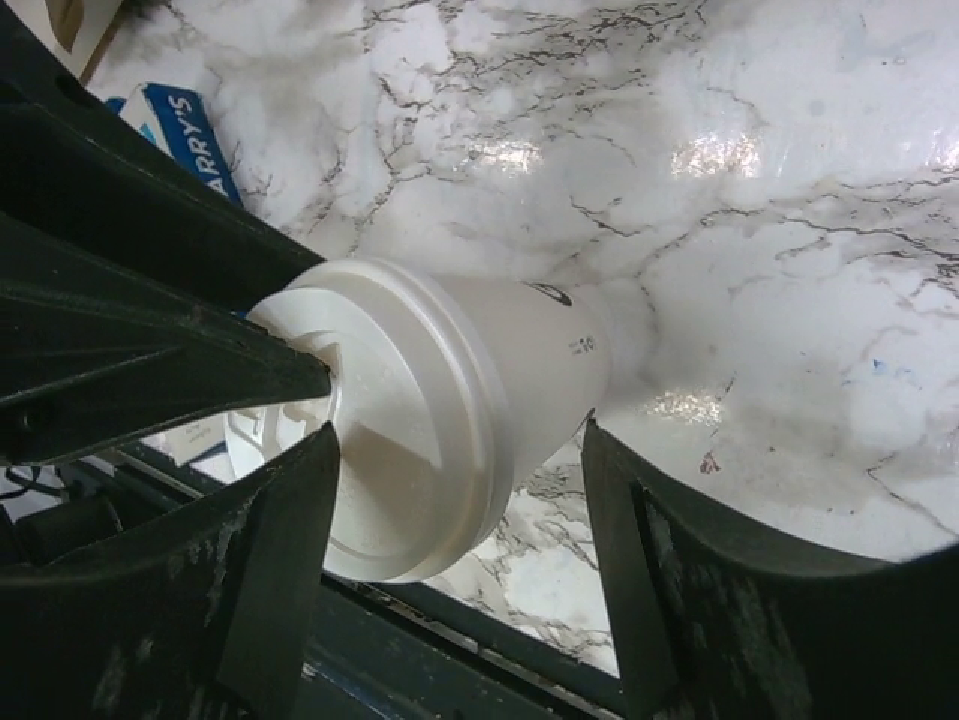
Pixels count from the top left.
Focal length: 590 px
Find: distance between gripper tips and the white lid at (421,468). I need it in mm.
19
